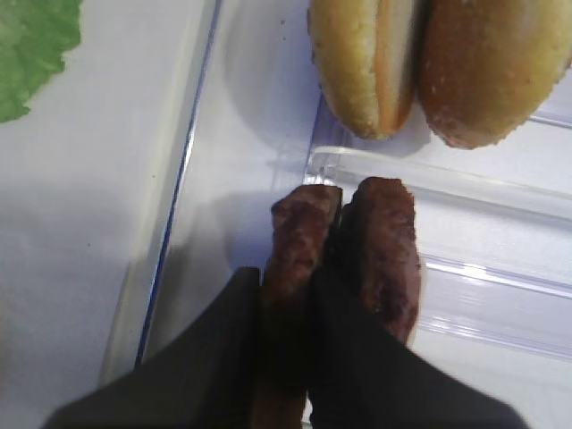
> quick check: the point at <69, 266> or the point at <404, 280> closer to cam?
the point at <404, 280>
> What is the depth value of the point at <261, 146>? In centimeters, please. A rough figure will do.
roughly 21 cm
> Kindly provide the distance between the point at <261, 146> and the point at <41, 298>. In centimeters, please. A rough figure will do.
roughly 12 cm
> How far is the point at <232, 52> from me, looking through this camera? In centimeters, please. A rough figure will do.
roughly 21 cm
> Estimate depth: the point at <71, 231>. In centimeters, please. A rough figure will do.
roughly 20 cm
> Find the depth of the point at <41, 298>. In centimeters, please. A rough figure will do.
roughly 20 cm
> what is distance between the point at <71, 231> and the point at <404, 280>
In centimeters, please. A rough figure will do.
roughly 16 cm
